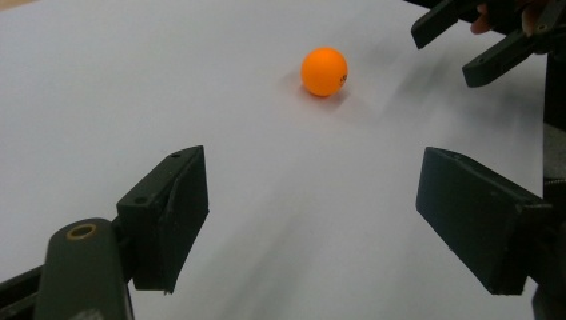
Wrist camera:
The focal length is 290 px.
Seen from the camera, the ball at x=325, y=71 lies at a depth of 0.234 meters.
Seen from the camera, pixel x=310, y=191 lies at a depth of 0.198 meters.
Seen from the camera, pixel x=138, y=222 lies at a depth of 0.067 meters.
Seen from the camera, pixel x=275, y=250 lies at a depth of 0.169 meters.
